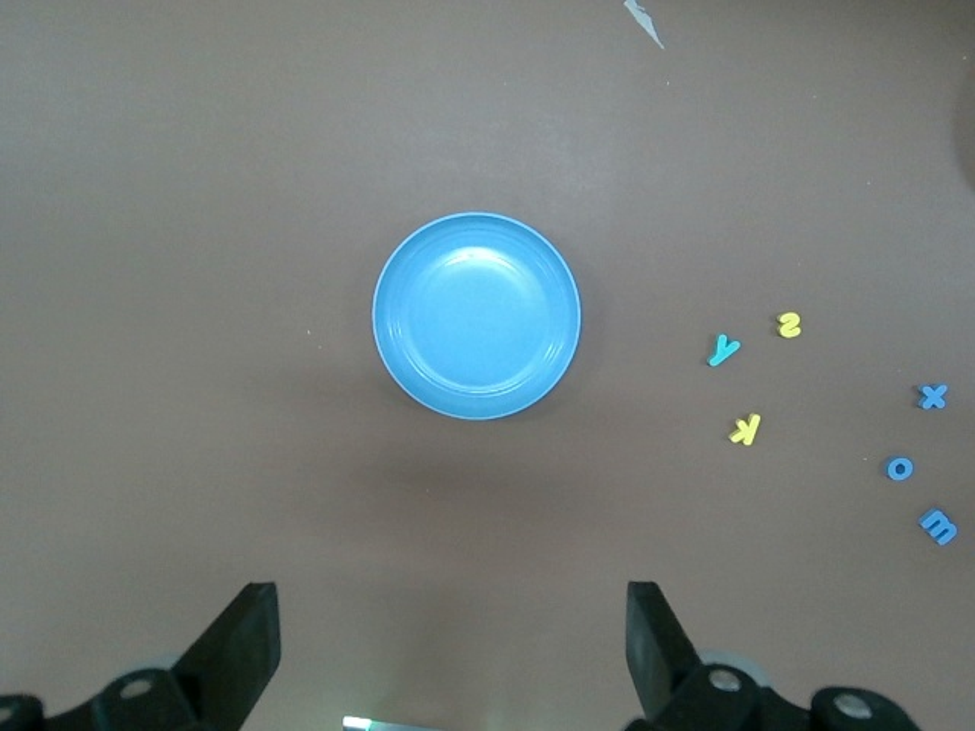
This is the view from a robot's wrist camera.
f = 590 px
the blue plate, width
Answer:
Width-wise, the blue plate comes in at 19.5 cm.
